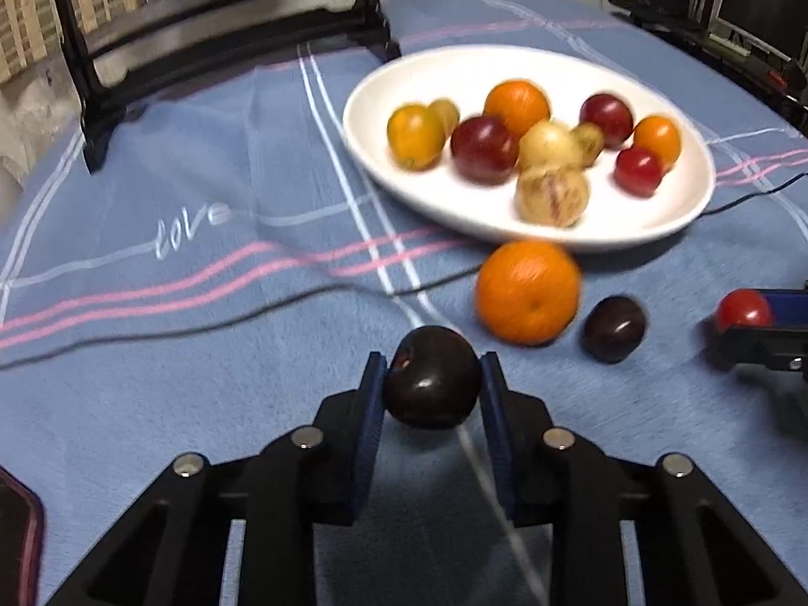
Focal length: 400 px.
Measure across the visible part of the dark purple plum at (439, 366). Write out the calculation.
Actual size ≈ 3.1 cm
Edges: (415, 428), (453, 331)
Size in the image = sqrt((453 - 415)^2 + (428 - 331)^2) = 104 px
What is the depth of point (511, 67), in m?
0.326
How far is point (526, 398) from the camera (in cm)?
9.5
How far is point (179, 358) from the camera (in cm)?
16.1
